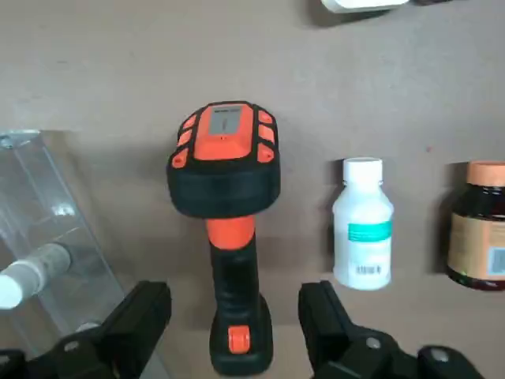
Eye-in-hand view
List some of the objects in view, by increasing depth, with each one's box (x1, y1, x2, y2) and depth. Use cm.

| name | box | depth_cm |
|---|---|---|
| orange black handheld scanner | [166, 101, 280, 376] | 16.3 |
| white object | [0, 243, 71, 310] | 22.4 |
| white object | [332, 157, 394, 290] | 22.5 |
| brown glass bottle | [447, 161, 505, 291] | 23.4 |
| clear plastic container | [0, 130, 168, 379] | 26.3 |
| white object | [76, 321, 100, 332] | 28.3 |

